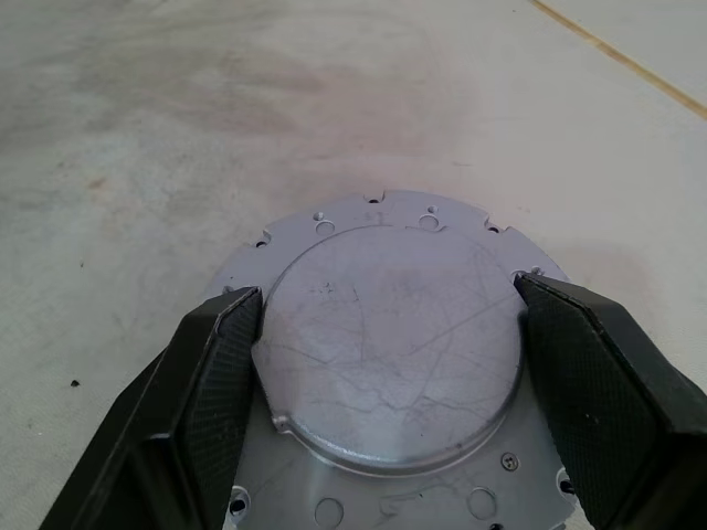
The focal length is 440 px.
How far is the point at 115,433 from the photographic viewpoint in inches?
2.33

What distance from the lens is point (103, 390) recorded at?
122 mm

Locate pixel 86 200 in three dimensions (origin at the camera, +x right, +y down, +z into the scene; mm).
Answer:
(-103, -25, 170)

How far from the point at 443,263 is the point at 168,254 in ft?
0.322

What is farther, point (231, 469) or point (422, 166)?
point (422, 166)

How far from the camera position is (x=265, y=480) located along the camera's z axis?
3.15 inches

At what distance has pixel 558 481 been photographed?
0.078 m

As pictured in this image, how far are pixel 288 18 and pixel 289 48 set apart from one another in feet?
0.101

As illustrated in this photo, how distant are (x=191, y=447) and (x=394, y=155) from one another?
0.468ft

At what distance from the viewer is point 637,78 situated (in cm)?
19.5

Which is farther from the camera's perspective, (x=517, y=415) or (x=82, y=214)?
(x=82, y=214)

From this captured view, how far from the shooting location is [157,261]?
150 millimetres

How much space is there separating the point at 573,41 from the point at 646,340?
0.205 meters

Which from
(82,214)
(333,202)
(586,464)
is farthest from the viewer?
(82,214)

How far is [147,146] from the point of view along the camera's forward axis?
0.188 metres

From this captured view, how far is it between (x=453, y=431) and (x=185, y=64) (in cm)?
22.0

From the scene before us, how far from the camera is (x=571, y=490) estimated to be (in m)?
0.077

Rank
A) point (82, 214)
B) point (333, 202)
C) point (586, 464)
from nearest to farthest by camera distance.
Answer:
1. point (586, 464)
2. point (333, 202)
3. point (82, 214)

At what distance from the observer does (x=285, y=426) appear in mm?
83

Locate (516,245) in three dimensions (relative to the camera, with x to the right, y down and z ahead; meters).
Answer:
(0.043, -0.005, 0.110)

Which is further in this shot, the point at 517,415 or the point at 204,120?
the point at 204,120

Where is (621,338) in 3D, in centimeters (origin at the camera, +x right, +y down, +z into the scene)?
(4.2, 1.1, 6.6)
